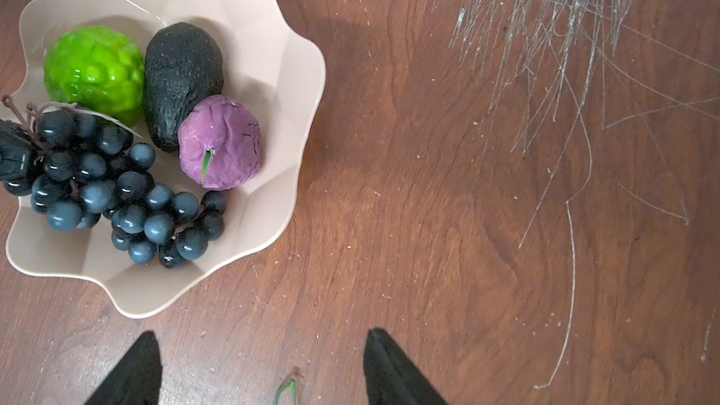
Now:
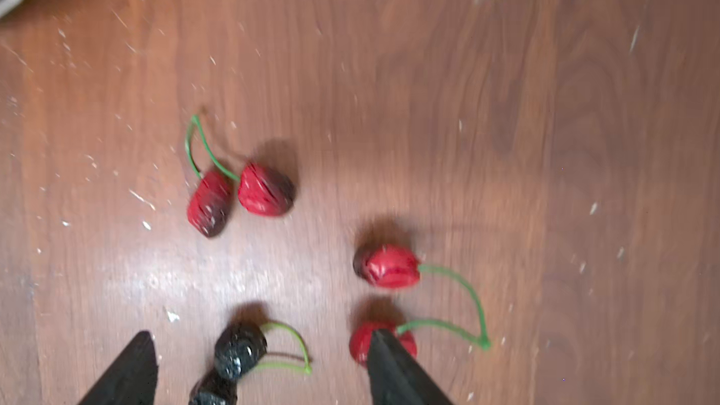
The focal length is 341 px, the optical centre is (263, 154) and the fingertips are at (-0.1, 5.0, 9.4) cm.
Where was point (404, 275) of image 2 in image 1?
out of view
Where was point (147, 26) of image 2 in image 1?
[274, 285]
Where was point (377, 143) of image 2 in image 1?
out of view
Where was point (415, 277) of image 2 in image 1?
out of view
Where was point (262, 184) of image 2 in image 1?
out of view
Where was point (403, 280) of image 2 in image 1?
out of view
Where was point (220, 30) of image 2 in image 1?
[330, 317]
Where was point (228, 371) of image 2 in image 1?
out of view
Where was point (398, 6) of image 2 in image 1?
[474, 364]
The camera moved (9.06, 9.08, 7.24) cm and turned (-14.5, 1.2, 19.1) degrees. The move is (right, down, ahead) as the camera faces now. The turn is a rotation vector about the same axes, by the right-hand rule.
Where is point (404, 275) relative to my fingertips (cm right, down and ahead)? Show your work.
Match in image 1: out of view, so can't triangulate
Estimated depth ≈ 16.4 cm
Right of the camera ≈ 6.8 cm
Down from the camera ≈ 5.5 cm
From the fingertips = (right, down, depth) - fingertips = (6.8, 5.5, 16.4) - (-0.1, 5.0, 9.4) = (6.9, 0.5, 7.0) cm
Would the fingertips close on that exact spot? no
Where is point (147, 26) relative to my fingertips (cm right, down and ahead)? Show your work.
Match in image 1: (274, 285)
Lens distortion: small, but non-square pixels can throw off triangulation
Estimated depth ≈ 20.1 cm
Right of the camera ≈ -6.8 cm
Down from the camera ≈ -7.1 cm
From the fingertips = (right, down, depth) - fingertips = (-6.8, -7.1, 20.1) - (-0.1, 5.0, 9.4) = (-6.7, -12.1, 10.7) cm
Would the fingertips close on that exact spot? no
